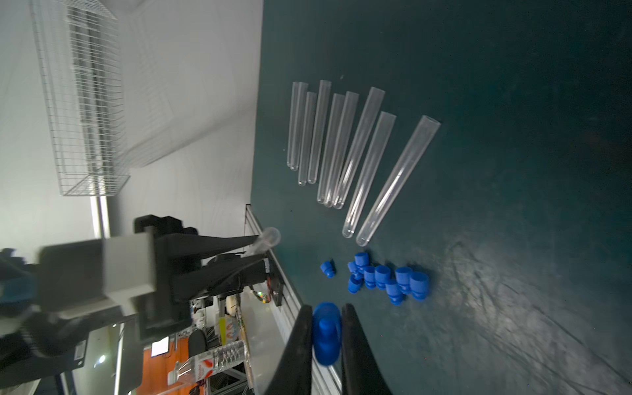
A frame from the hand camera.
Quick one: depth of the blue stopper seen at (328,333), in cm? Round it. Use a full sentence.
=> The blue stopper seen at (328,333) has a depth from the camera of 8 cm.
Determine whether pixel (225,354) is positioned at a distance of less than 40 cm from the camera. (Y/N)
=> N
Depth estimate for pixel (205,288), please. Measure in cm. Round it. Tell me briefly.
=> The image puts pixel (205,288) at a depth of 20 cm.
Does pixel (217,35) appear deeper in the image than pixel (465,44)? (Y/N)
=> Y
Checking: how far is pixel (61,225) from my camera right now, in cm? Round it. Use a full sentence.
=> The distance between the camera and pixel (61,225) comes out to 59 cm.
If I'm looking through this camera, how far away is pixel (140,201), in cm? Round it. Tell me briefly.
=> The distance between the lens and pixel (140,201) is 66 cm.
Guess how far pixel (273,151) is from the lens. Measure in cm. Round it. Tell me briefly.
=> The camera is separated from pixel (273,151) by 59 cm.
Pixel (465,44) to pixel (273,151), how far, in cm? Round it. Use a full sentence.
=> Measured point to point, pixel (465,44) and pixel (273,151) are 48 cm apart.
